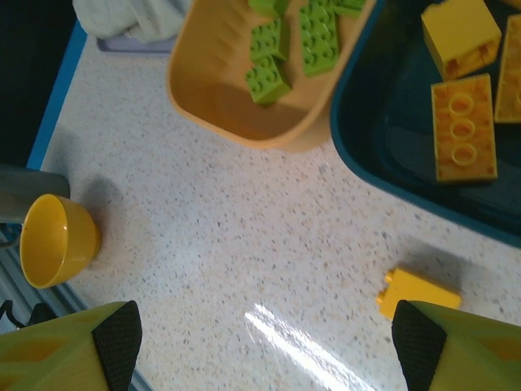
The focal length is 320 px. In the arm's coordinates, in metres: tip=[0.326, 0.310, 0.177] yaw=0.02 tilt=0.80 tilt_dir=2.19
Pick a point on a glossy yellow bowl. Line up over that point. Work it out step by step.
Glossy yellow bowl: at (57, 240)
Going straight down, the gripper lands at: (378, 279)
Error right in the image ≈ -0.403 m
Error up in the image ≈ 0.038 m
Image right, in the arm's axes = (cos(yaw), sin(yaw)) = (cos(0.02), sin(0.02)) = (1.000, 0.020)
Image up, in the arm's axes = (-sin(yaw), cos(yaw)) = (-0.020, 1.000)
Move = error right × image right + error up × image up = -0.403 × (1.000, 0.020) + 0.038 × (-0.020, 1.000) = (-0.404, 0.030) m
New position = tip + move = (0.326, 0.310) + (-0.404, 0.030) = (-0.078, 0.340) m
Distance to move = √((-0.404)² + 0.030²) = 0.405 m
Already lined up (within 0.02 m)? 0.405 ≥ 0.02, so no
